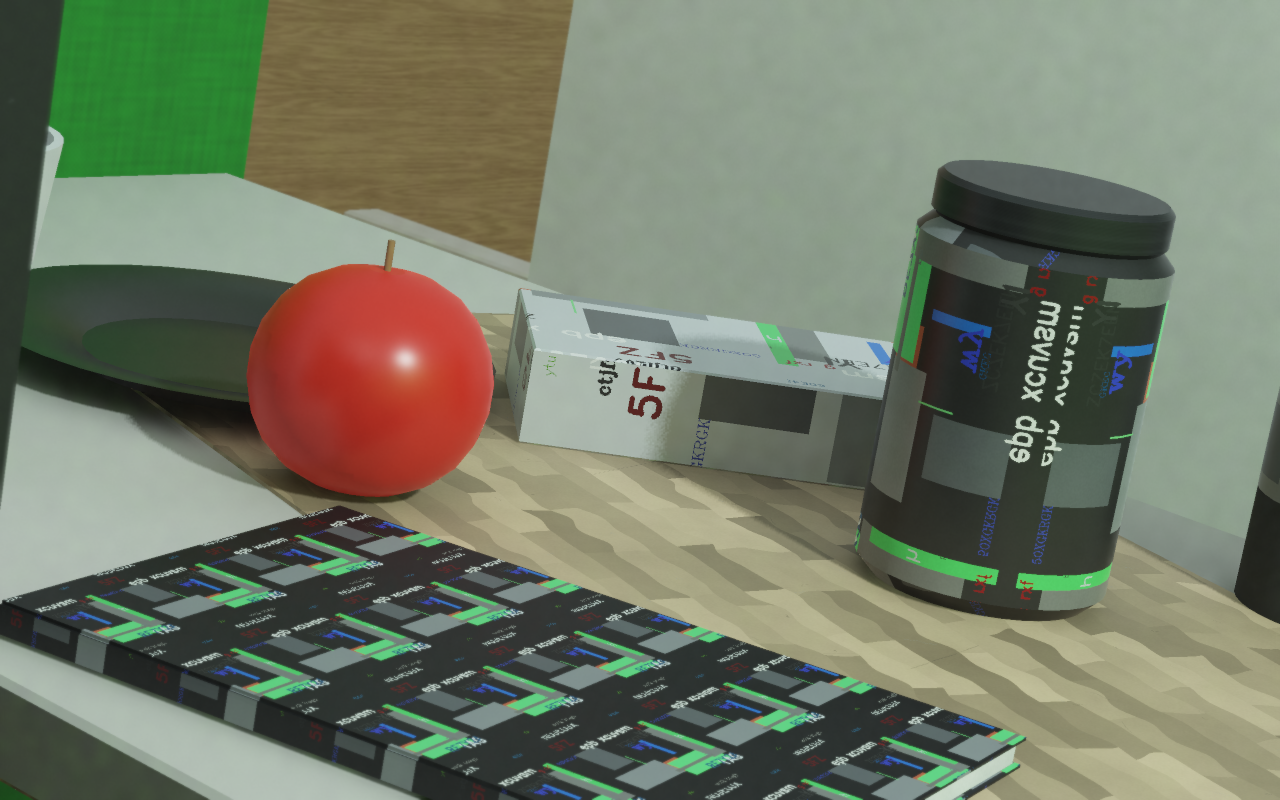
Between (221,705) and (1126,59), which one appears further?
(1126,59)

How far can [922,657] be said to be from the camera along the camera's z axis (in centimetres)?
99.4

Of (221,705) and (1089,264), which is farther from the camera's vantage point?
(1089,264)

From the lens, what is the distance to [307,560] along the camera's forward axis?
0.952 meters

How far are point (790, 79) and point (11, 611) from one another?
2.817 feet

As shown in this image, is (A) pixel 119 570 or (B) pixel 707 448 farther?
(B) pixel 707 448

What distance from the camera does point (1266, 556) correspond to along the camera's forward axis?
1104 millimetres

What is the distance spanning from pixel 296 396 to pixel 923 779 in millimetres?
272

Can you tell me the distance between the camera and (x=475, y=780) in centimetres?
80.3

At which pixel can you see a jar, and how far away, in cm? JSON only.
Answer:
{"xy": [1016, 390], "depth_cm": 102.4}

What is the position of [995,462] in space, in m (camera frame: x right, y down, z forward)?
(0.115, 0.020, 1.030)

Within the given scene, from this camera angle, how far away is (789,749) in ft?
2.832

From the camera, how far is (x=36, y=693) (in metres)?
0.838

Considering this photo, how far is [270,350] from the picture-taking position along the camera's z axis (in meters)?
1.035

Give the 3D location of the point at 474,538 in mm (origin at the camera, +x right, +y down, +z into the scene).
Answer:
(-54, 45, 1036)

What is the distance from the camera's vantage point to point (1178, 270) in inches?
59.74

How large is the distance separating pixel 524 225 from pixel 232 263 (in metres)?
3.633

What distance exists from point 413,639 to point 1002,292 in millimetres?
240
